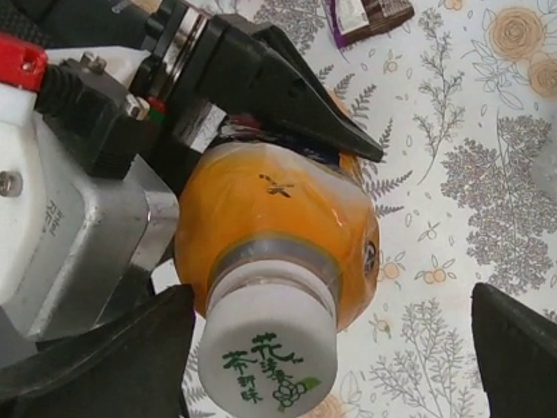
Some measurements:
Q1. I'd like the distance from the camera to pixel (x=518, y=391). Roughly is fine.
A1. About 10 centimetres.

Q2. I'd like the distance from the camera to pixel (x=303, y=277). Roughly is fine.
A2. About 12 centimetres.

Q3. I'd like the distance from the camera to pixel (x=291, y=10). Roughly is fine.
A3. About 42 centimetres.

Q4. I'd like the distance from the camera to pixel (x=398, y=275). Roughly is fine.
A4. About 39 centimetres.

Q5. I'd like the distance from the camera to pixel (x=486, y=277). Roughly is fine.
A5. About 37 centimetres.

Q6. I'd like the distance from the camera to pixel (x=245, y=36). Roughly is fine.
A6. About 15 centimetres.

Q7. At what distance from the camera does pixel (x=211, y=235) appear? Roughly is fine.
A7. About 14 centimetres.

